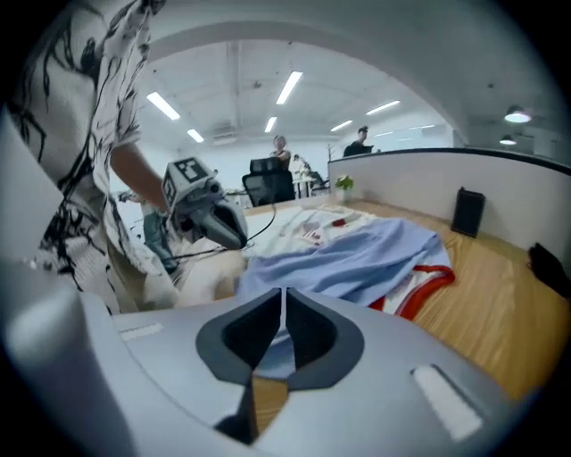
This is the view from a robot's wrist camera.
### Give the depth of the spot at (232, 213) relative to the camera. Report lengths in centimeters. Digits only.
25.2

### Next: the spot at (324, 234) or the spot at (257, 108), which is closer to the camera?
spot at (324, 234)

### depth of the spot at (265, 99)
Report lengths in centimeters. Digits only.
326.4

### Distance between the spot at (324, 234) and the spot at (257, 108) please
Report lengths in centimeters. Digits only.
520.6

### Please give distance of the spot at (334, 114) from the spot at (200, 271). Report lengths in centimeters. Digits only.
656.5

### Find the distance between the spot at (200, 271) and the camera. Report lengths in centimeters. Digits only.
28.4

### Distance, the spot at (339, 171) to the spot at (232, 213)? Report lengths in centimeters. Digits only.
86.3

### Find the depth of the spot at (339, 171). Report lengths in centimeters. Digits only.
88.0

